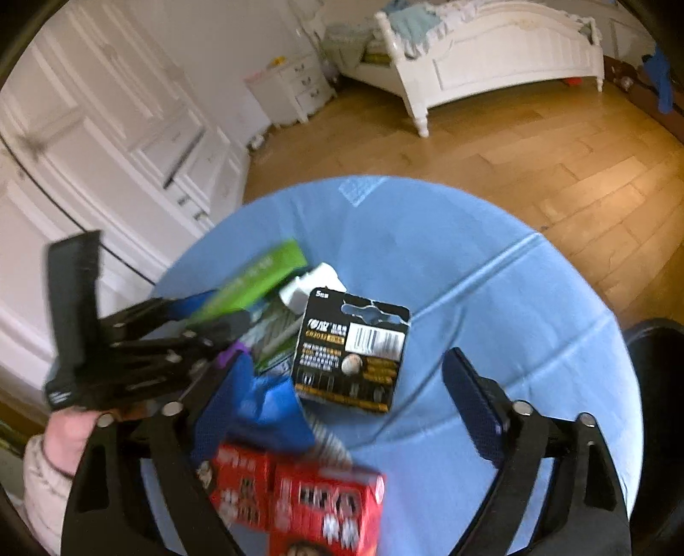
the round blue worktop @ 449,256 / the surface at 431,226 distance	2.9 cm
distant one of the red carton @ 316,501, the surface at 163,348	The surface at 163,348
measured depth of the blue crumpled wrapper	13.2 cm
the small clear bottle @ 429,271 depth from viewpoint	Not found
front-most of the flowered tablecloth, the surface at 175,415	Not in this picture
